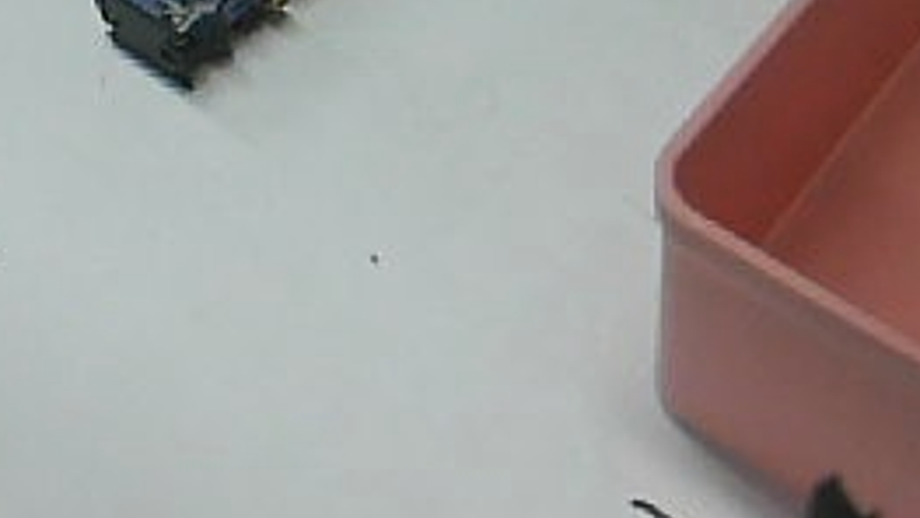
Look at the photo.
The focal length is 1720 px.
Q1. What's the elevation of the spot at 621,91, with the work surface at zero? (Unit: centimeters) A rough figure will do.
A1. 0 cm.

